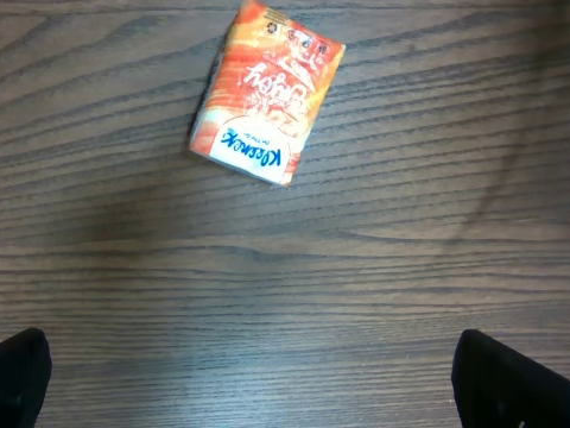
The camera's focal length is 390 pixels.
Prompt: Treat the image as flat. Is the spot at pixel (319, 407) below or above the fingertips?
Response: below

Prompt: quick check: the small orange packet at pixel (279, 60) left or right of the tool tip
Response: right

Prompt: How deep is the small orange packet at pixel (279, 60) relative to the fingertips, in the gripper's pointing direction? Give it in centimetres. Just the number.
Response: 12.1

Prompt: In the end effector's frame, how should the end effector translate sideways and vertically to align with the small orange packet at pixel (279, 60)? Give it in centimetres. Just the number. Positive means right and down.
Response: 1.7, -5.8

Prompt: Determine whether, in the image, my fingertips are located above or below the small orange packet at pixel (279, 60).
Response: below

